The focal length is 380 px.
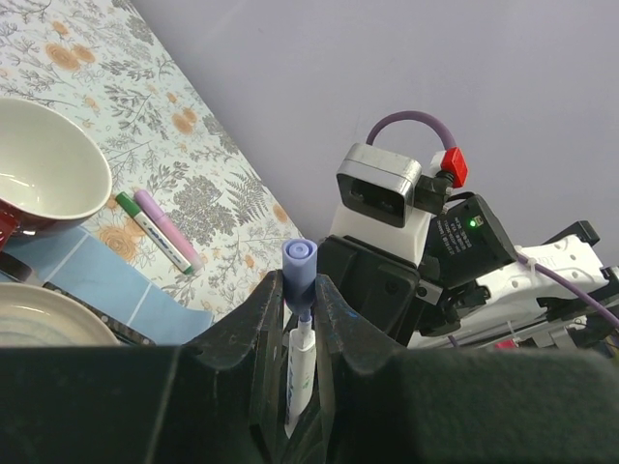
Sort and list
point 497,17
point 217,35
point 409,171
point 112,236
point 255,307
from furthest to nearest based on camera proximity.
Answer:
point 217,35 > point 497,17 > point 112,236 > point 409,171 > point 255,307

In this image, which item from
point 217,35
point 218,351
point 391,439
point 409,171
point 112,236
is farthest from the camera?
point 217,35

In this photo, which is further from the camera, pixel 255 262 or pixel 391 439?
pixel 255 262

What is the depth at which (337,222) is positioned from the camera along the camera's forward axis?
9.55 inches

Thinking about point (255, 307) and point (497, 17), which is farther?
point (497, 17)

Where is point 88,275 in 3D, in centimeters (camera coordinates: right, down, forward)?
(-20.4, 3.9, 36.0)

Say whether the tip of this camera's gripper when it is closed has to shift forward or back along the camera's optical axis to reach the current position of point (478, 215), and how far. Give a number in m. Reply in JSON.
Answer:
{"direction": "forward", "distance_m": 0.119}

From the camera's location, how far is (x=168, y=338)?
1.303 ft

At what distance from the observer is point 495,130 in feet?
2.082

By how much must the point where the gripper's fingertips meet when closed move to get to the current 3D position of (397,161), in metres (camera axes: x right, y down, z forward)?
(0.051, -0.057, 0.050)

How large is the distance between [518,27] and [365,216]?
0.541m

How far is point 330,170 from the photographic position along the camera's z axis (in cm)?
73.9

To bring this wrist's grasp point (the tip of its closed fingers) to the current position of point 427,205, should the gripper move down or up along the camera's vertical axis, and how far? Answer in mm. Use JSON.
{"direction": "up", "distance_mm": 35}

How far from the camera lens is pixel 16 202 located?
1.081ft

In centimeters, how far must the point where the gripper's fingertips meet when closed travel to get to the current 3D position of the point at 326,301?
4.1

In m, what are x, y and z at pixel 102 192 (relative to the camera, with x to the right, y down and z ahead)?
(-0.174, -0.037, 0.328)

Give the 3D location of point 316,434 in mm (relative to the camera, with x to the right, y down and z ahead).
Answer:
(8, 101, 192)

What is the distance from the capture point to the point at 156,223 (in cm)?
44.9

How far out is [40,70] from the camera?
43.5 cm

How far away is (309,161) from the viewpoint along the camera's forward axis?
74.3 cm

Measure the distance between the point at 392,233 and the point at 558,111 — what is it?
1.803 ft

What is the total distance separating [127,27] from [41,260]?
469mm

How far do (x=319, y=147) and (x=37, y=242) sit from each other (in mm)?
507

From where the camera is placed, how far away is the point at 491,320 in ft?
1.610

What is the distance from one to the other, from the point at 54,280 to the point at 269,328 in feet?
1.053

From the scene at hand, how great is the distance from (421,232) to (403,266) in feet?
0.081

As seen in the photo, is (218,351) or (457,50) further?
(457,50)
